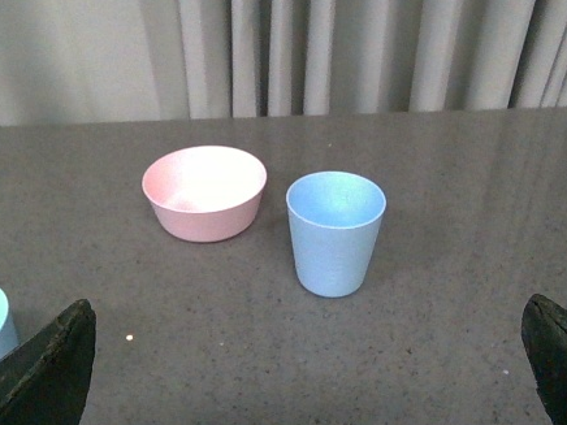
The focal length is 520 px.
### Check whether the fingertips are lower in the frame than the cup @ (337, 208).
yes

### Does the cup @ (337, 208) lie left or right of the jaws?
right

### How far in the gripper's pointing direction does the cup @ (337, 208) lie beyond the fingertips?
307 millimeters

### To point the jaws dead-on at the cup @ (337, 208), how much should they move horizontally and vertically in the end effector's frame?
right by 54 millimeters; down by 164 millimeters

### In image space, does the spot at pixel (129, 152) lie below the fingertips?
no

